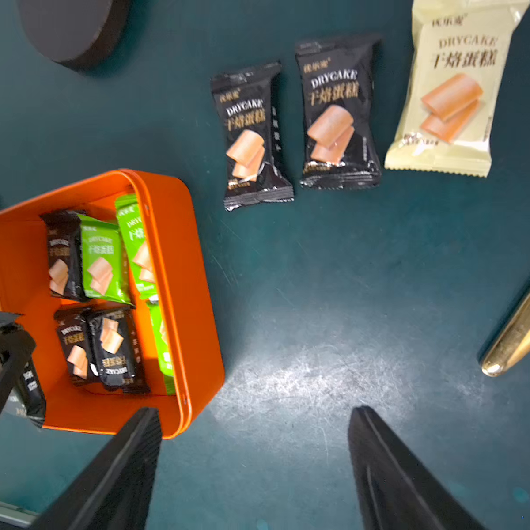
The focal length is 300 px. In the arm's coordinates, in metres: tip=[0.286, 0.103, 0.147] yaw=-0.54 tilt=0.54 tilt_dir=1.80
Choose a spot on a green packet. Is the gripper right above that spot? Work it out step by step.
Green packet: pixel (130, 223)
Where the gripper would land: (321, 319)
Error right in the picture ≈ -0.146 m
Error up in the picture ≈ 0.065 m
Picture right, in the arm's axes = (cos(yaw), sin(yaw)) = (cos(-0.54), sin(-0.54)) = (0.858, -0.514)
Picture up, in the arm's axes = (-sin(yaw), cos(yaw)) = (0.514, 0.858)
Move = error right × picture right + error up × picture up = -0.146 × (0.858, -0.514) + 0.065 × (0.514, 0.858) = (-0.092, 0.131) m
New position = tip + move = (0.286, 0.103) + (-0.092, 0.131) = (0.194, 0.234) m
Distance to move = √((-0.092)² + 0.131²) = 0.160 m
Lined up (within 0.02 m)? 0.160 ≥ 0.02, so no
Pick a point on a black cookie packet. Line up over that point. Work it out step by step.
Black cookie packet: pixel (342, 160)
Where the gripper would land: (321, 319)
Error right in the picture ≈ 0.012 m
Error up in the picture ≈ 0.102 m
Picture right, in the arm's axes = (cos(yaw), sin(yaw)) = (cos(-0.54), sin(-0.54)) = (0.858, -0.514)
Picture up, in the arm's axes = (-sin(yaw), cos(yaw)) = (0.514, 0.858)
Move = error right × picture right + error up × picture up = 0.012 × (0.858, -0.514) + 0.102 × (0.514, 0.858) = (0.063, 0.081) m
New position = tip + move = (0.286, 0.103) + (0.063, 0.081) = (0.349, 0.184) m
Distance to move = √(0.063² + 0.081²) = 0.103 m
Already lined up (within 0.02 m)? 0.103 ≥ 0.02, so no
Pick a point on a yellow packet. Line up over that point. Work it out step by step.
Yellow packet: pixel (460, 30)
Where the gripper would land: (321, 319)
Error right in the picture ≈ 0.071 m
Error up in the picture ≈ 0.163 m
Picture right, in the arm's axes = (cos(yaw), sin(yaw)) = (cos(-0.54), sin(-0.54)) = (0.858, -0.514)
Picture up, in the arm's axes = (-sin(yaw), cos(yaw)) = (0.514, 0.858)
Move = error right × picture right + error up × picture up = 0.071 × (0.858, -0.514) + 0.163 × (0.514, 0.858) = (0.145, 0.103) m
New position = tip + move = (0.286, 0.103) + (0.145, 0.103) = (0.431, 0.206) m
Distance to move = √(0.145² + 0.103²) = 0.178 m
Already lined up (within 0.02 m)? 0.178 ≥ 0.02, so no
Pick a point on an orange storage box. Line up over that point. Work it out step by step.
Orange storage box: pixel (86, 409)
Where the gripper would land: (321, 319)
Error right in the picture ≈ -0.213 m
Error up in the picture ≈ -0.101 m
Picture right, in the arm's axes = (cos(yaw), sin(yaw)) = (cos(-0.54), sin(-0.54)) = (0.858, -0.514)
Picture up, in the arm's axes = (-sin(yaw), cos(yaw)) = (0.514, 0.858)
Move = error right × picture right + error up × picture up = -0.213 × (0.858, -0.514) + (-0.101) × (0.514, 0.858) = (-0.235, 0.023) m
New position = tip + move = (0.286, 0.103) + (-0.235, 0.023) = (0.051, 0.126) m
Distance to move = √((-0.235)² + 0.023²) = 0.236 m
Already lined up (within 0.02 m)? 0.236 ≥ 0.02, so no
